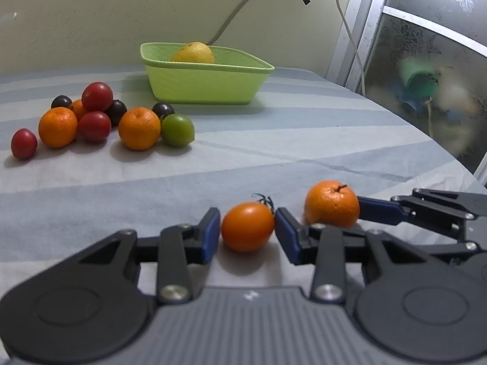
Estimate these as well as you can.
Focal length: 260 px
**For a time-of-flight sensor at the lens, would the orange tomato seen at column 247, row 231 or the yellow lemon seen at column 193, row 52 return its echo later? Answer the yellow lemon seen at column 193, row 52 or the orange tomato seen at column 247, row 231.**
The yellow lemon

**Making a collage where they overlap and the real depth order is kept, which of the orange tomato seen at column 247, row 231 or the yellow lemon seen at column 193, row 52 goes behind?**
The yellow lemon

